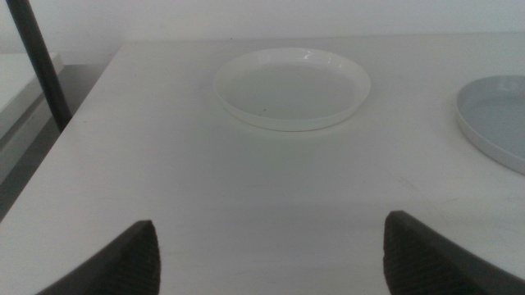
Tell me how to nudge the arm so it's aiming right at the dark pole. I need it in millimetres.
left 227 / up 64
Does the TCP fall short of the dark pole after 100 mm along its heading? Return a boolean.
true
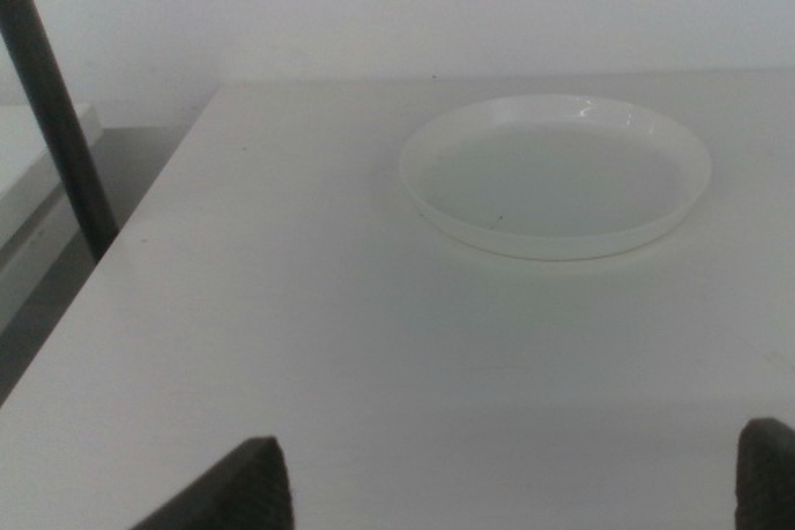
Does the TCP fall short of the dark pole after 550 mm along its heading? Return a boolean.
false
